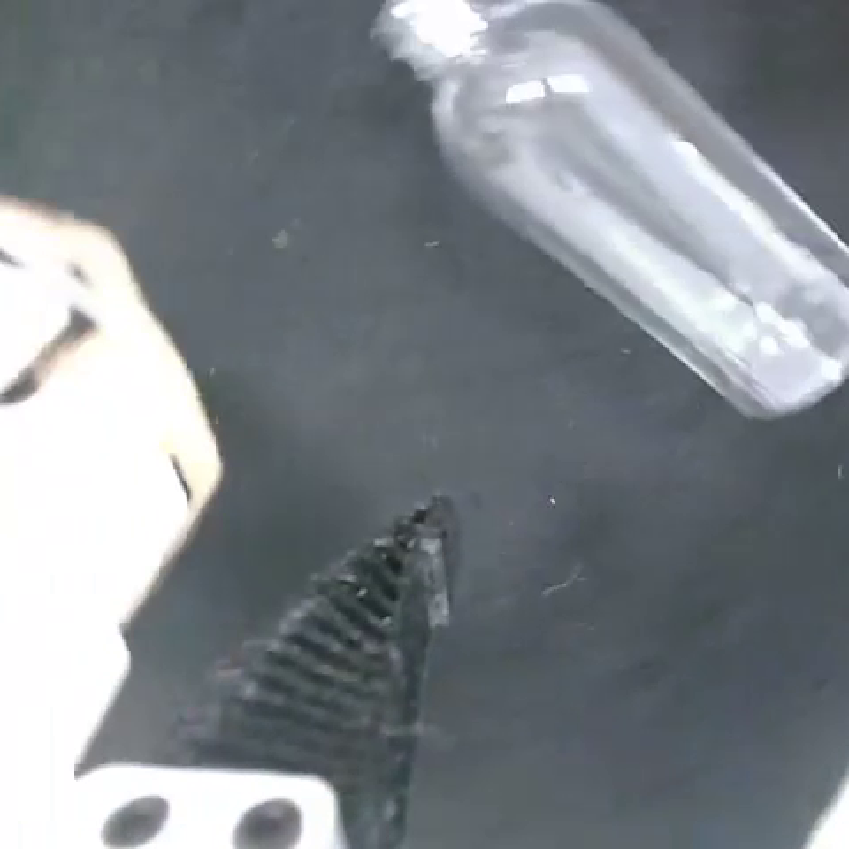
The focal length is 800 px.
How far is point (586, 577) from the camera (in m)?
0.24
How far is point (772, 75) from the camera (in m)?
0.18
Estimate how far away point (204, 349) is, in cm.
19.4
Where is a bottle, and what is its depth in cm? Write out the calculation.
Location: (588, 145)
Endpoints: (552, 254), (703, 102)
Apparent size = √((703 - 552)² + (254 - 102)²) = 214 px
Actual size ≈ 4.8 cm
Depth = focal length · actual size / apparent size = 800 · 4.8 / 214 = 17.9 cm
